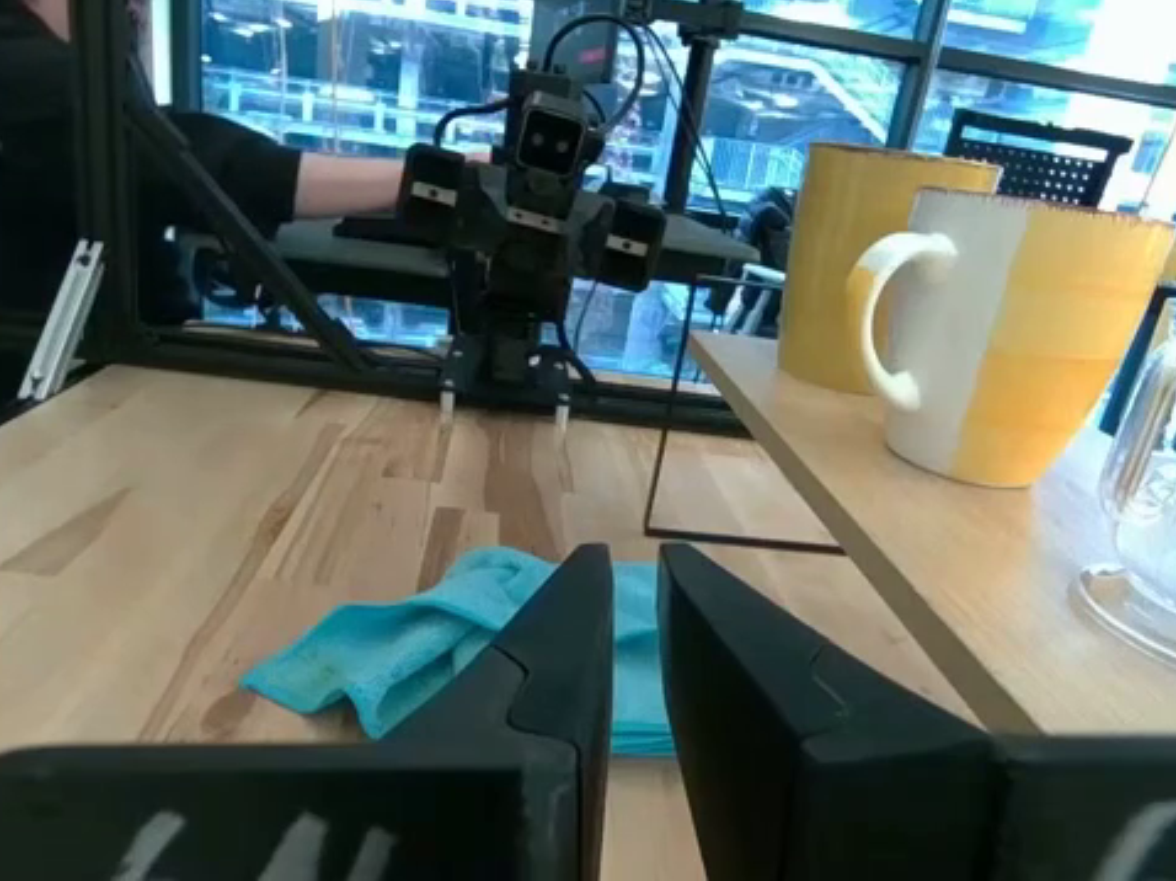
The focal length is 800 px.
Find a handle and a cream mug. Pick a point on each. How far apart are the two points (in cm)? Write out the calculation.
Handle: at (901, 249), depth ≈ 27.3 cm
Cream mug: at (1022, 276), depth ≈ 26.6 cm
Gap in the image plane ≈ 3.9 cm
Depth gap = 27.3 - 26.6 = 0.7 cm
Straight-line distance = √(gap in the image plane² + depth gap²) = √(3.9² + 0.7²) = 4.0 cm
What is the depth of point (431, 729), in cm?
5.9
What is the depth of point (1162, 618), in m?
0.215
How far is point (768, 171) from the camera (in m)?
3.862
